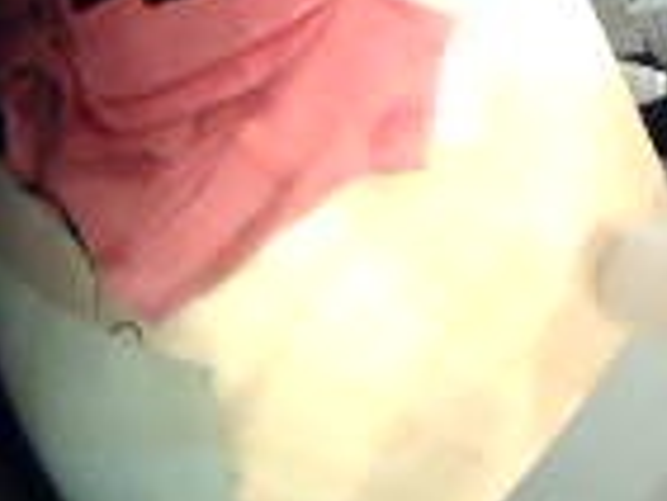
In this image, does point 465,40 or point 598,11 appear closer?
point 465,40

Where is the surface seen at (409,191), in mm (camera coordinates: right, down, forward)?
(66, -52, 333)

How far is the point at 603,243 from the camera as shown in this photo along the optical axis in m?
0.386

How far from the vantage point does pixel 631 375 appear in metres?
0.761

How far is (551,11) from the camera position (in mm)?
272

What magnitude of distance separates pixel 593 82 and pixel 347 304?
36.3 cm

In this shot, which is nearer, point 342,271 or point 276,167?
point 276,167

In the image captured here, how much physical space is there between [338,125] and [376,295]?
0.162 metres

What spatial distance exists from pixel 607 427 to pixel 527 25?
3.324 ft

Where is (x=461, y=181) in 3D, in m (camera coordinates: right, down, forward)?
(0.117, -0.064, 0.335)

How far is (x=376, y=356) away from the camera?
1.284 feet

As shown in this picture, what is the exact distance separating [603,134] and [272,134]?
0.363m

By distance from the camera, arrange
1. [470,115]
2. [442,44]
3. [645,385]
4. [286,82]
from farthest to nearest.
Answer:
[645,385]
[470,115]
[442,44]
[286,82]

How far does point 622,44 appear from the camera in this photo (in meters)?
0.898

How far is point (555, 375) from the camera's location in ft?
1.483

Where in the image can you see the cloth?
(186, 92)

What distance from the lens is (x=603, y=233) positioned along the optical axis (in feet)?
1.249

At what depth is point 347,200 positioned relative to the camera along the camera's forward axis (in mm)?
332
